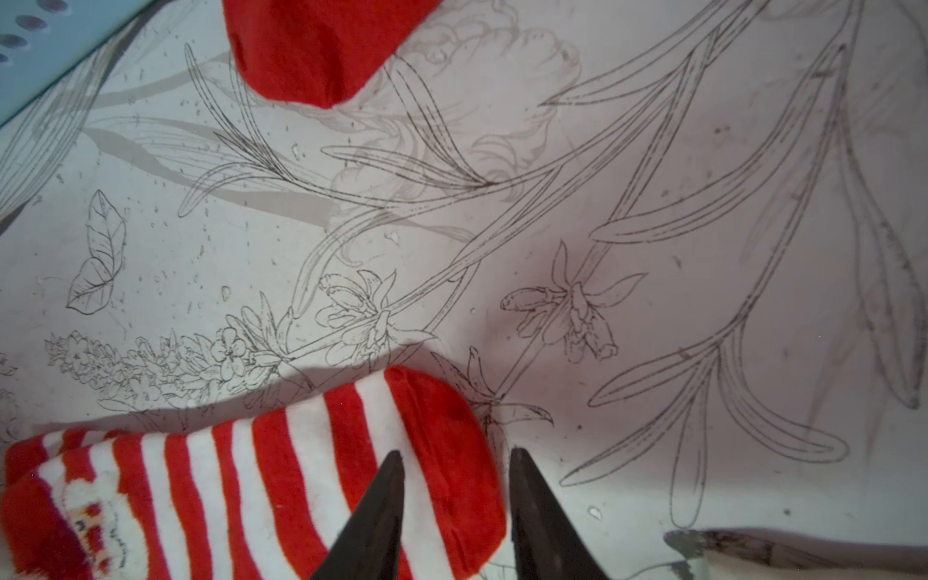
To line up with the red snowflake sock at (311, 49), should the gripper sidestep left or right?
left
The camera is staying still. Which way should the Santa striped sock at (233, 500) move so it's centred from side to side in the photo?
right
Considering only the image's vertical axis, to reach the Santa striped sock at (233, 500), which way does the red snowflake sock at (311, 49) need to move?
down
